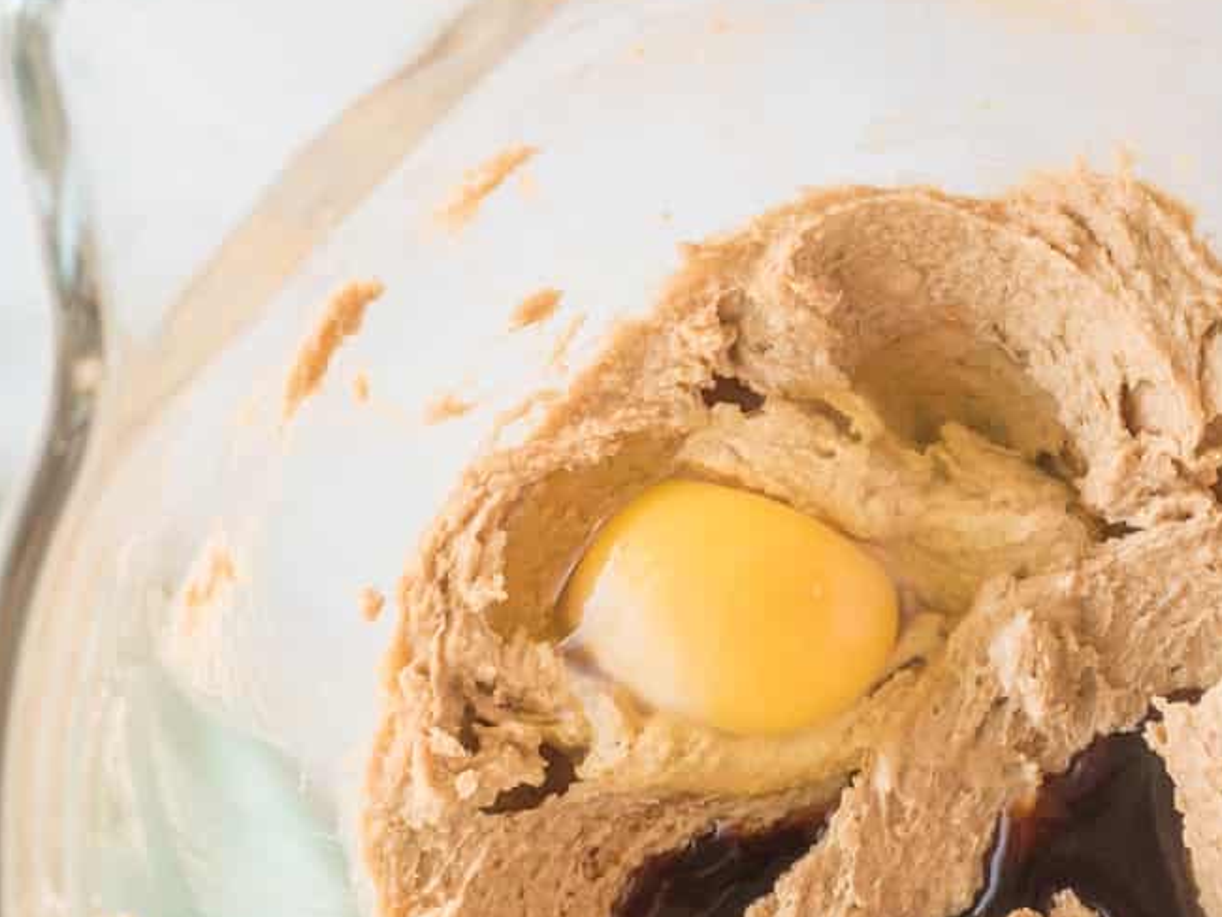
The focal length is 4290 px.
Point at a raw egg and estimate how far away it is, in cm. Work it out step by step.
Pixel: (729, 611)
Endpoints: (569, 577), (895, 644)
Size in the image = √((895 - 569)² + (644 - 577)²) = 333 px
True size ≈ 3.9 cm
Depth = focal length · true size / size in the image = 4290 · 3.9 / 333 = 50.2 cm
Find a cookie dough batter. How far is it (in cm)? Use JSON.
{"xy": [1027, 641], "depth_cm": 50.1}
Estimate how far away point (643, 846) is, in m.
0.514
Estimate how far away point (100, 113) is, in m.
0.481
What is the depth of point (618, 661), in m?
0.504
